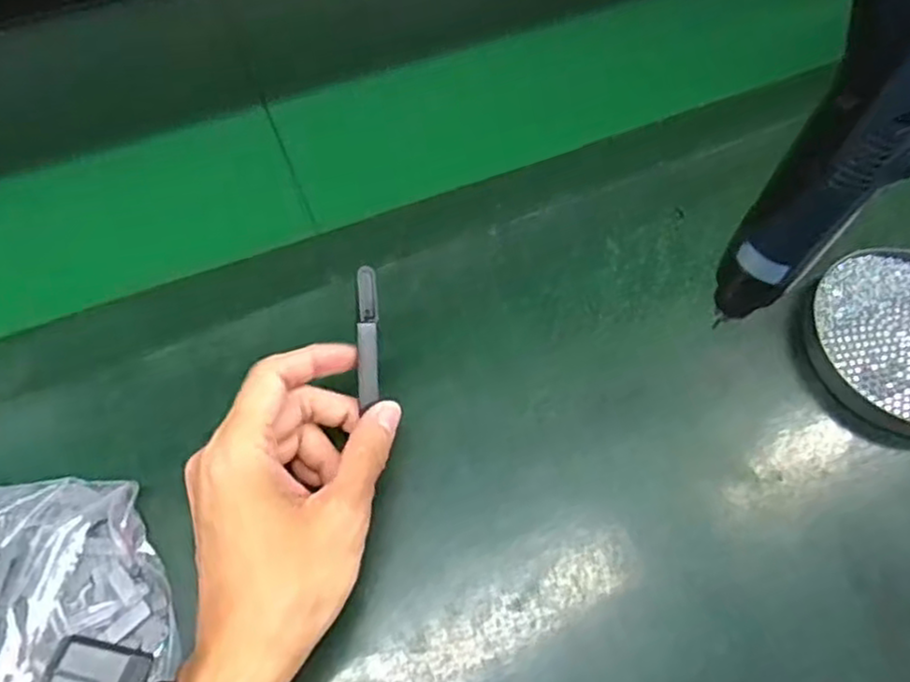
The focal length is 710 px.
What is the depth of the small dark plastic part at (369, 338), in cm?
36.0
